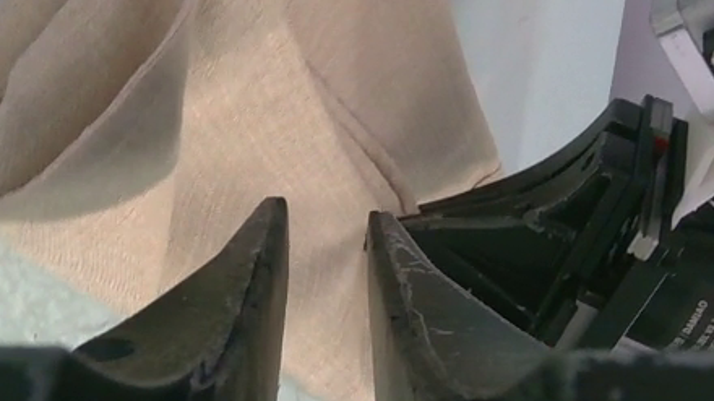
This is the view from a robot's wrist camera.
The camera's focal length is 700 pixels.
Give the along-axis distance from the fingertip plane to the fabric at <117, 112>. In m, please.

The fabric at <117, 112>: 0.010 m.

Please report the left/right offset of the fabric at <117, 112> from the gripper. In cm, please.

Around 4.1 cm to the left.

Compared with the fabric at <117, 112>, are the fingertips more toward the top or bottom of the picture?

The fingertips are closer to the bottom edge than the fabric at <117, 112>.

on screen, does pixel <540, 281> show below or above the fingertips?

Pixel <540, 281> appears below the fingertips in the photo.

